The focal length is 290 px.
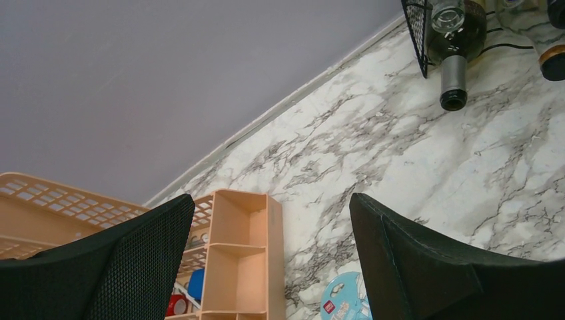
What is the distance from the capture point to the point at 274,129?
56.5cm

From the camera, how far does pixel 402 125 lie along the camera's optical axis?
0.421 metres

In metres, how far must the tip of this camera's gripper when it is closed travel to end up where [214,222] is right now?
0.271

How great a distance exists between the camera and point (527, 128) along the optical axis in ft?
1.089

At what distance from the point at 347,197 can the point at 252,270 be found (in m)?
0.166

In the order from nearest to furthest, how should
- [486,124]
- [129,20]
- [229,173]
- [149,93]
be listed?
[486,124] → [129,20] → [149,93] → [229,173]

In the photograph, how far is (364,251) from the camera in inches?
4.96

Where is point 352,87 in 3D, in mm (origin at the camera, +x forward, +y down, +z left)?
(516, -137, -120)

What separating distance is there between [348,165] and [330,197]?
58mm

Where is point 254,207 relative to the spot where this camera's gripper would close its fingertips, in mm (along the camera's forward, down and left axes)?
(316, 52, 43)

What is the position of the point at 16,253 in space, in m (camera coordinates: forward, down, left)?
(0.372, 0.117, 0.349)

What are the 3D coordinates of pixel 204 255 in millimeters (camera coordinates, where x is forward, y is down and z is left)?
(404, 129, 113)

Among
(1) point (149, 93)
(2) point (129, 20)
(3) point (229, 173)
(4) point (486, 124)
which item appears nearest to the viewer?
(4) point (486, 124)

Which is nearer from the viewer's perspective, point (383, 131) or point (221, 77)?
point (383, 131)

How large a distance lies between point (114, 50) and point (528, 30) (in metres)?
0.588

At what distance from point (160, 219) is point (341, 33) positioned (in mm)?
530

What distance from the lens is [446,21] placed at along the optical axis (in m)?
0.295

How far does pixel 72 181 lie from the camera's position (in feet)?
1.934

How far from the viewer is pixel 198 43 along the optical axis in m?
0.477

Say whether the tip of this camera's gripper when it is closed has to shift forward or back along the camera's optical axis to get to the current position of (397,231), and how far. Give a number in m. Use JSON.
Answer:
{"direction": "back", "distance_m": 0.056}

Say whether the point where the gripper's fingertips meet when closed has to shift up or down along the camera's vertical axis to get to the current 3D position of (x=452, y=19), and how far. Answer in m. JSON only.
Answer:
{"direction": "up", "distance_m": 0.166}

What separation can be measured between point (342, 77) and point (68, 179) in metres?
0.585

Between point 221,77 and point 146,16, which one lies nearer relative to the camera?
point 146,16

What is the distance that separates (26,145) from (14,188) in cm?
16.2

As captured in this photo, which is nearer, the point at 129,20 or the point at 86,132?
the point at 129,20

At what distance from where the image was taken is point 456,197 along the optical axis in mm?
334

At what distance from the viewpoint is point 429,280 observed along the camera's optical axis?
0.236 feet
